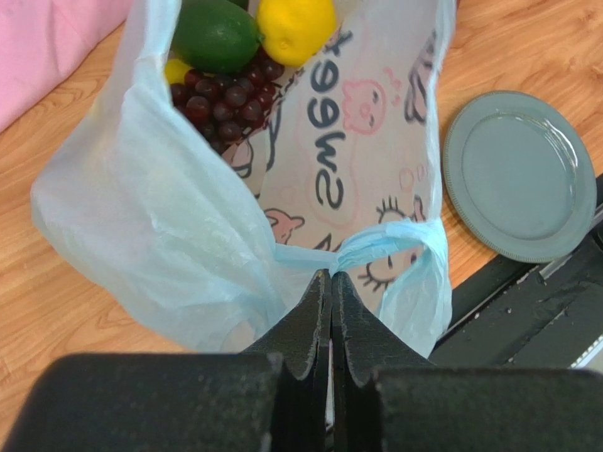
Operator: depth from camera for the cloth at column 2, row 56
Round it.
Robot: 40 cm
Operator: quick check: the lemon at column 296, row 28 or the plate at column 519, row 174 closer to cam?
Robot: the lemon
Operator: How far does the camera sit from the grapes at column 223, row 94? Round it.
Robot: 39 cm
